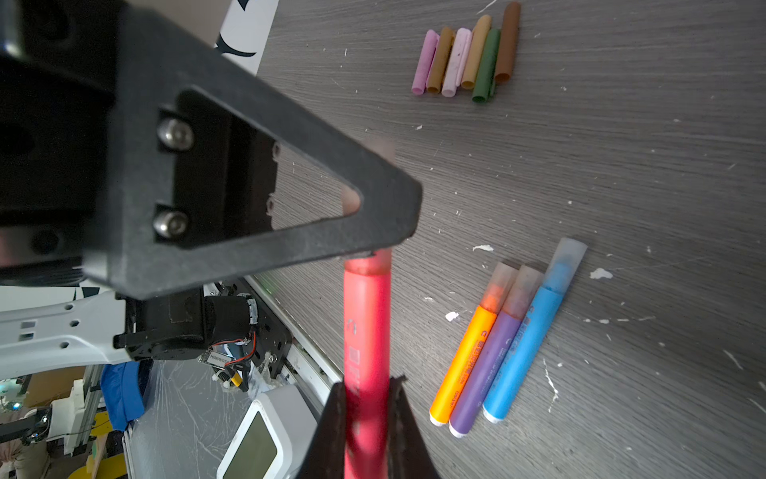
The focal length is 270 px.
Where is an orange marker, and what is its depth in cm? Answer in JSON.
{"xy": [504, 275], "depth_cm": 20.2}
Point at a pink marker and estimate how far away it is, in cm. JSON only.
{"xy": [432, 37], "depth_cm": 27.0}
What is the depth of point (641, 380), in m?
0.160
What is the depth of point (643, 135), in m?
0.174
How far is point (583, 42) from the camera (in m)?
0.201
